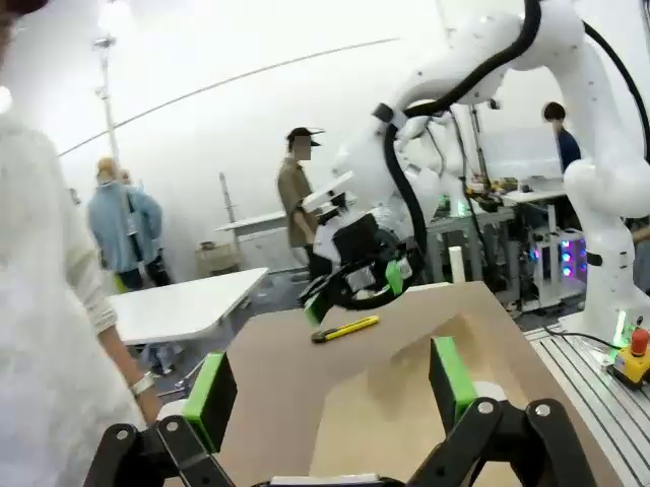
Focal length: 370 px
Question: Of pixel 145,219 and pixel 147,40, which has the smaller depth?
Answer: Pixel 145,219.

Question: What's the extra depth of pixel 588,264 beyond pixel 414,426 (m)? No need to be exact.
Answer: 0.3 m.

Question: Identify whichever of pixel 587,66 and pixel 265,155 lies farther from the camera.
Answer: Pixel 265,155.

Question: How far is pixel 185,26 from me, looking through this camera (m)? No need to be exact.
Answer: 3.4 m.

